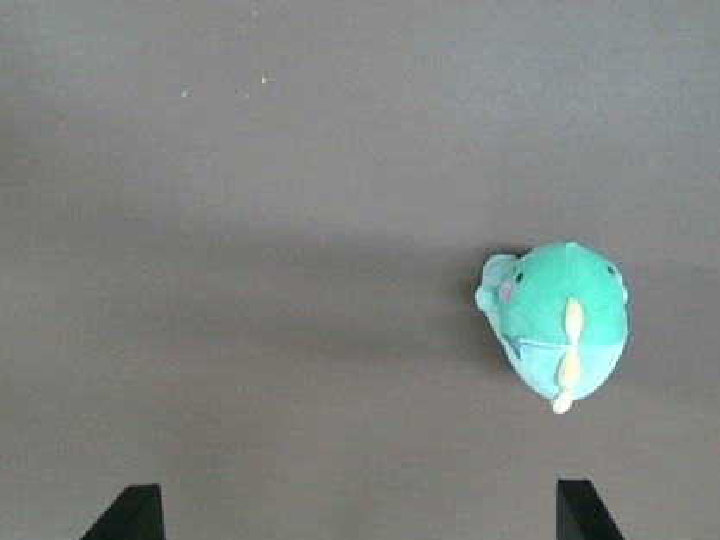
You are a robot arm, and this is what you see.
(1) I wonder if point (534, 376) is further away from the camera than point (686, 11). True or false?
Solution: False.
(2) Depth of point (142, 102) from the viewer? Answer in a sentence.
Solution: The camera is 0.68 m from point (142, 102).
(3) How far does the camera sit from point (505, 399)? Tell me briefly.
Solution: 0.67 m or so.
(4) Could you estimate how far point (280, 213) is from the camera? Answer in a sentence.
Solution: It's 0.67 m away.
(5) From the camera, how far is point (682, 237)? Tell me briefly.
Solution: Somewhere near 0.61 m.
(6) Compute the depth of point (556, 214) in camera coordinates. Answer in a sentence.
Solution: Point (556, 214) sits about 0.63 m away.
